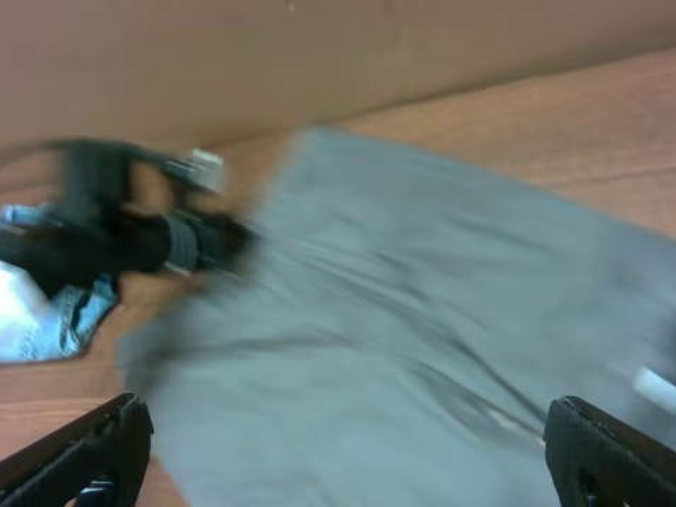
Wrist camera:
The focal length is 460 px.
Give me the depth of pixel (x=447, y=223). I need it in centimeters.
54.3 centimeters.
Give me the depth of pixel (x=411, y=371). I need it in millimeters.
483 millimeters.
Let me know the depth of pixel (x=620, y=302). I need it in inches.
17.5 inches.
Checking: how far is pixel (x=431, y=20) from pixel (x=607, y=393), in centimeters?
43.0 centimeters.
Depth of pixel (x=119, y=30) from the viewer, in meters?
0.512 meters.
